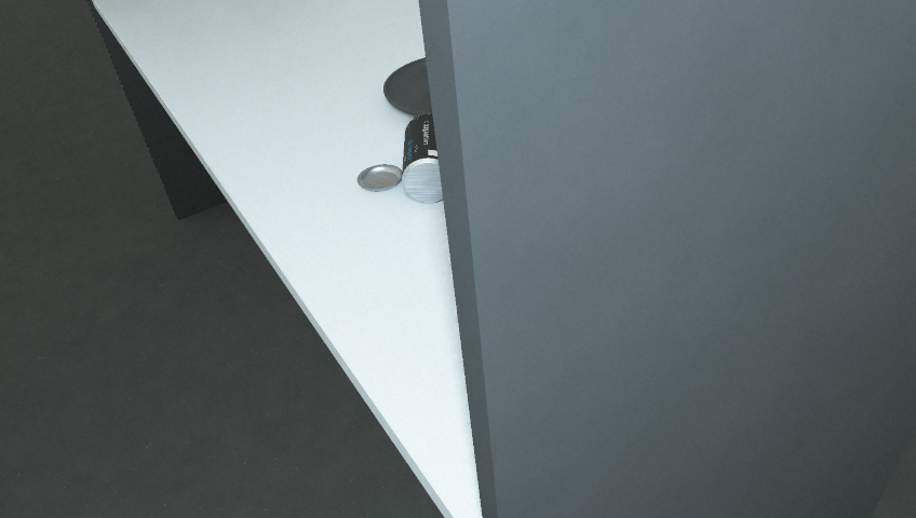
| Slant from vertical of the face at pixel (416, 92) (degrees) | 90 |
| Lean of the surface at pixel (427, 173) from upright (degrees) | 0 |
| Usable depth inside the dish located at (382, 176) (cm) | 0.7 |
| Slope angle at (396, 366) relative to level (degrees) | 0 |
